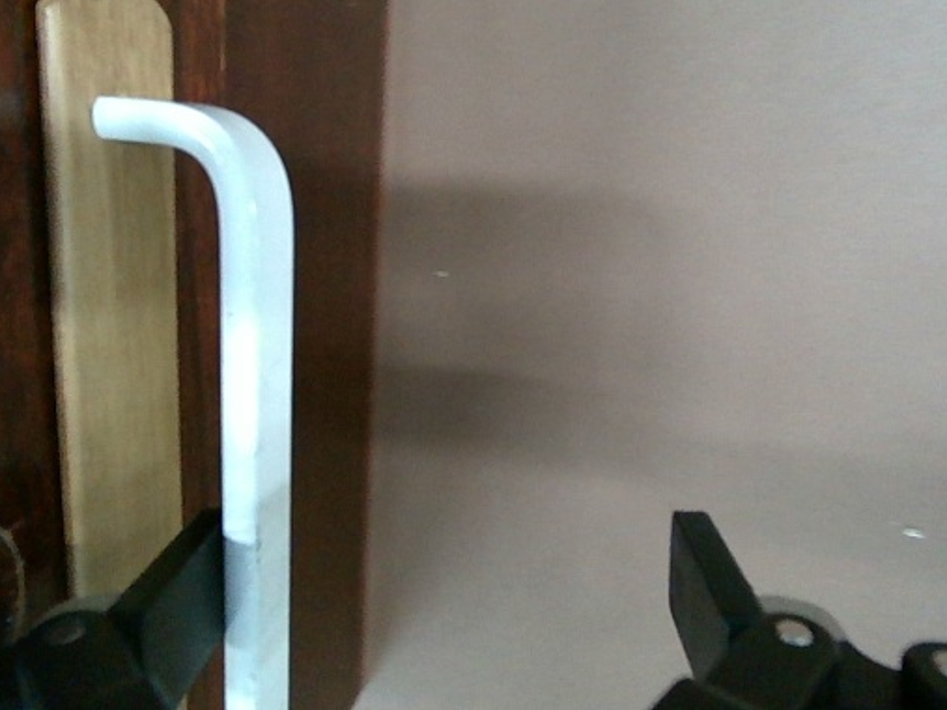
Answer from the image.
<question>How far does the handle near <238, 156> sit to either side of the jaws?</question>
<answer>left 1.3 in</answer>
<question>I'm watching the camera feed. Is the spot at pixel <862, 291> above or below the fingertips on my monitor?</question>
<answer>above</answer>
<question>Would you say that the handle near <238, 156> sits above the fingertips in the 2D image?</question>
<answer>yes</answer>
